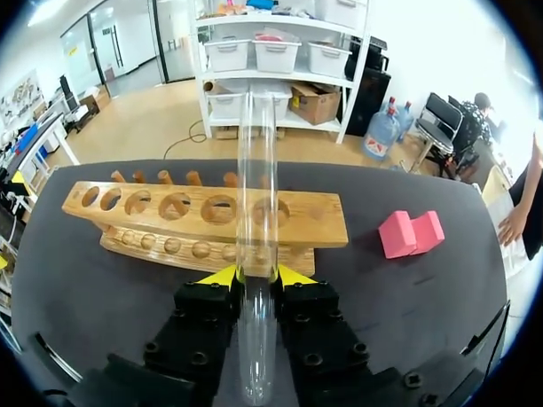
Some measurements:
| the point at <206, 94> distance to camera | 114 cm |
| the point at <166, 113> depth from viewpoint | 177 cm |
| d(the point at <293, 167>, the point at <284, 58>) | 109 cm |
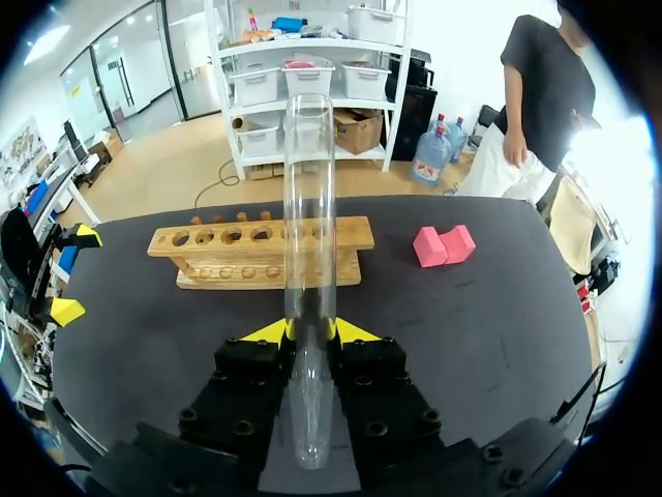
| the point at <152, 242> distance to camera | 20 cm |
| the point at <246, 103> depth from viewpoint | 111 cm |
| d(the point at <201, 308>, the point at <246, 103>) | 131 cm |
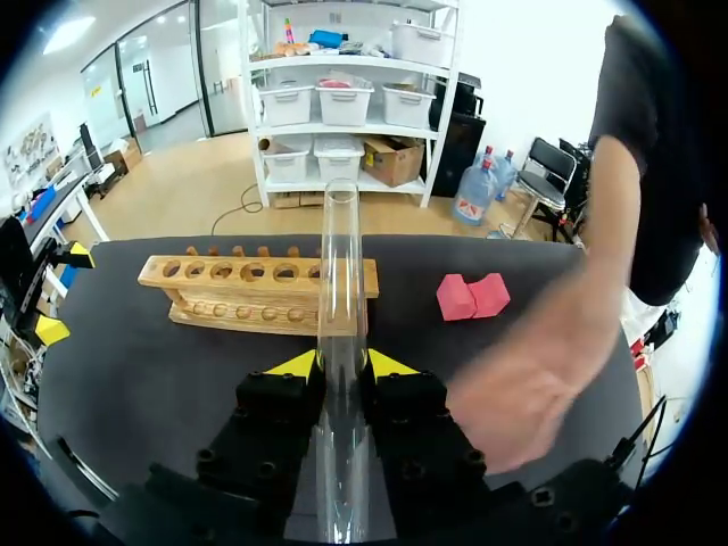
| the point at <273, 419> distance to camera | 6 cm |
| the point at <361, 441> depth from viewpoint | 8 cm |
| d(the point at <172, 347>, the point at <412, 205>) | 170 cm |
